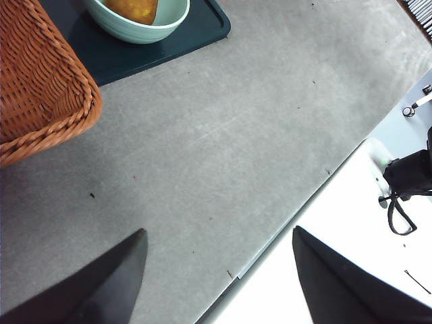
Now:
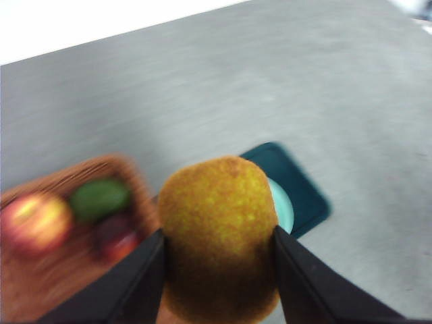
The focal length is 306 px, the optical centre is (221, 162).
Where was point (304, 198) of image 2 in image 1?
[203, 12]
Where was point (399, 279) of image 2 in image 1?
[293, 98]
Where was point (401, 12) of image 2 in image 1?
out of view
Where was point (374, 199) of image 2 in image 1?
[272, 29]
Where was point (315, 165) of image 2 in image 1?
out of view
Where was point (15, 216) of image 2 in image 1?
out of view
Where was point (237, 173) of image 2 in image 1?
out of view
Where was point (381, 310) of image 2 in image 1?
on the gripper
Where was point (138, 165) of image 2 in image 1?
out of view
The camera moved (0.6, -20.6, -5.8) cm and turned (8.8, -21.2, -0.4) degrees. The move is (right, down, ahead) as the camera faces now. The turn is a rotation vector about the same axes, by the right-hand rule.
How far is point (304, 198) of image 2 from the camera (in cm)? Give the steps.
Match in image 1: (203, 12)
Lens distortion: small
With the camera's turn undone = (203, 12) rotated by (-8.8, 21.2, 0.4) degrees = (318, 62)
Disparity in y = 62 - 198 = -136 px
Pixels from centre = 62 - 162 = -100 px
Depth = (focal length × move down - pixels from centre × move ahead) / disparity = (306 × (-20.6) - (-100) × (-5.8)) / (-136) = (-6303.6 - 580) / (-136) = -6883.6 / (-136) = 50.6 cm
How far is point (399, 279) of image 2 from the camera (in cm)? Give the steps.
Match in image 1: (293, 98)
Lens distortion: small
With the camera's turn undone = (293, 98) rotated by (-8.8, 21.2, 0.4) degrees = (428, 140)
Disparity in y = 140 - 279 = -139 px
Pixels from centre = 140 - 162 = -22 px
Depth = (focal length × move down - pixels from centre × move ahead) / disparity = (306 × (-20.6) - (-22) × (-5.8)) / (-139) = (-6303.6 - 127.6) / (-139) = -6431.2 / (-139) = 46.3 cm
